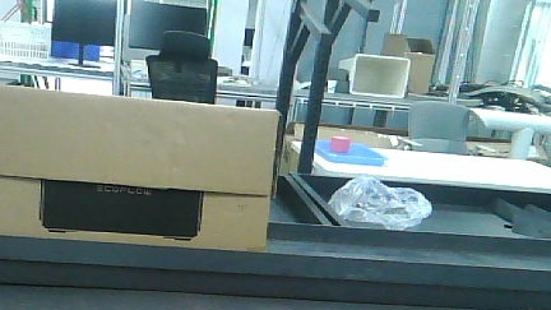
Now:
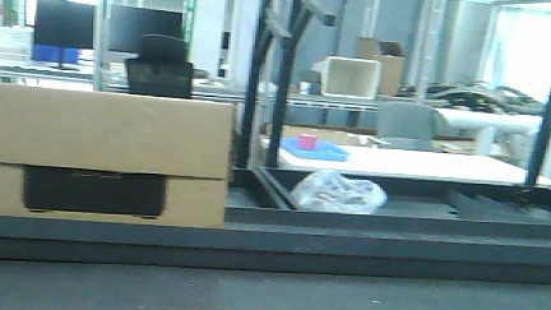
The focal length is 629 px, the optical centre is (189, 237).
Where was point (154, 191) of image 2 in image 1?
[189, 210]
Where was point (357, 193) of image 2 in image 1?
[400, 203]
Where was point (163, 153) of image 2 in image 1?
[199, 167]
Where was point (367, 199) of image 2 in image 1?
[412, 210]
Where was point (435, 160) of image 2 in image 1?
[480, 165]
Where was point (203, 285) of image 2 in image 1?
out of view
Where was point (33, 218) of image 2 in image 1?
[52, 239]
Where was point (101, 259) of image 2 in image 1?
[127, 284]
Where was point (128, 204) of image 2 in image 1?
[158, 223]
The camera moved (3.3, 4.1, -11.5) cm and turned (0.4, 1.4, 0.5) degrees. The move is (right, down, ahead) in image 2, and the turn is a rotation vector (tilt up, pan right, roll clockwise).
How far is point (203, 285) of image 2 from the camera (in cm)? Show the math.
In image 1: out of view, so can't triangulate
Depth ≈ 104.0 cm
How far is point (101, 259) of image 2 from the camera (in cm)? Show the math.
In image 1: (127, 284)
Lens distortion: small
Without the rotation = (127, 284) rotated by (-0.4, -1.4, -0.5) degrees = (112, 289)
Shift in y = 289 − 259 = 30 px
Pixels from centre = 289 − 237 = 52 px
Depth = (focal length × move down − pixels from centre × move ahead) / shift = (629 × 4.1 − 52 × (-11.5)) / 30 = (2578.9 − (-598)) / 30 = 3176.9 / 30 = 105.9 cm
